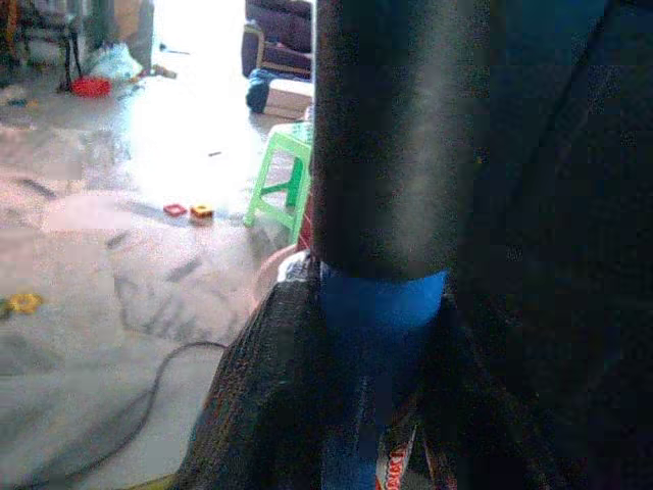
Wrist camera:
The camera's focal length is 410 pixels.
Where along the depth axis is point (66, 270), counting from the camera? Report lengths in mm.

Approx. 1232 mm.

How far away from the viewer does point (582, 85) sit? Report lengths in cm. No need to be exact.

Approx. 52 cm.

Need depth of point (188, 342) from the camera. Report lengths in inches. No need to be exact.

Approx. 43 in.

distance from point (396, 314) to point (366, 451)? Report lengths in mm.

Approx. 35 mm.

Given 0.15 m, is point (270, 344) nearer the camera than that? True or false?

True.

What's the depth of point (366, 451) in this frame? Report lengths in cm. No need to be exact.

Approx. 8 cm.

